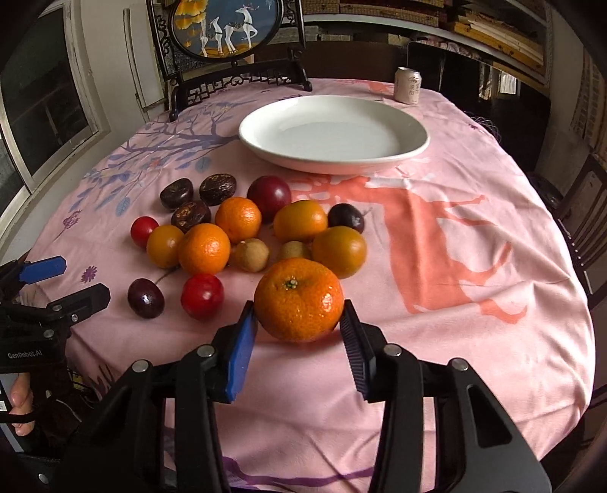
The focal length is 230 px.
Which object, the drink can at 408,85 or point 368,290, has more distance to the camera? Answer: drink can at 408,85
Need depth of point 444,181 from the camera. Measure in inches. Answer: 9.0
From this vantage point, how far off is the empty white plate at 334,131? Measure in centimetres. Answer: 30.7
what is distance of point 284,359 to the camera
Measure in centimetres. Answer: 12.3
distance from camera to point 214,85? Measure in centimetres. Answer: 50.9
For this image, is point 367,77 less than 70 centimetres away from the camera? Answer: no
